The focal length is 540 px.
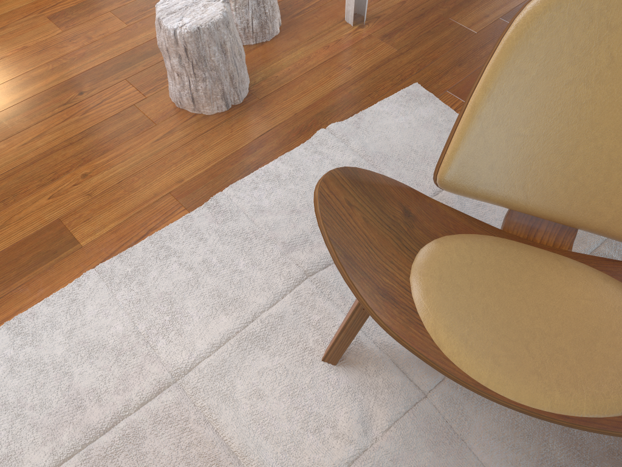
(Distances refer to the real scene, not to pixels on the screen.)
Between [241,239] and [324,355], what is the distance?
0.44m

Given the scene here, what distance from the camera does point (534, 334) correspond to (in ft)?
3.43

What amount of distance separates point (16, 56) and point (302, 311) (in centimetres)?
158

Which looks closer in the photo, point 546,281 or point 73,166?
point 546,281

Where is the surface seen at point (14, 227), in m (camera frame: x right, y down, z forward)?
(-0.89, -0.02, 1.61)

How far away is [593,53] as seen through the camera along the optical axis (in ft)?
3.68

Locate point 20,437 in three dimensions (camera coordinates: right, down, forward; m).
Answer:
(-0.67, 0.47, 1.25)

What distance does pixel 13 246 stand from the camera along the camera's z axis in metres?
1.57

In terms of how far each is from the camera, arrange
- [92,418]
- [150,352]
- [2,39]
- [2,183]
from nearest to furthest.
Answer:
[92,418] → [150,352] → [2,183] → [2,39]

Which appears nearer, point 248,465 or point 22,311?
point 248,465

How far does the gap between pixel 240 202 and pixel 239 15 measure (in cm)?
83

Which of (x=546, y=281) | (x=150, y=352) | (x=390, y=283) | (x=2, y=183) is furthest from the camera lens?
(x=2, y=183)

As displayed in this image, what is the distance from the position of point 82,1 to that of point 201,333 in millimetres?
1709

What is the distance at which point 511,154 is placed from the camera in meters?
1.22

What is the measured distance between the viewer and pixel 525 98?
1.17 m

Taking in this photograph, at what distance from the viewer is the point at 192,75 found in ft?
5.88

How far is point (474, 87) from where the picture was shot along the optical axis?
1.18 metres

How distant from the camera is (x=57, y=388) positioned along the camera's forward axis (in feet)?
4.32

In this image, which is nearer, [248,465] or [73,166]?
[248,465]

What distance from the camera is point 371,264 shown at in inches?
40.1

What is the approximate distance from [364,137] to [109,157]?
86cm

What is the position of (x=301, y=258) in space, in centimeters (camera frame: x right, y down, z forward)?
(-3, 7, 153)

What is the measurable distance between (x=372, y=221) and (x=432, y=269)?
6.1 inches
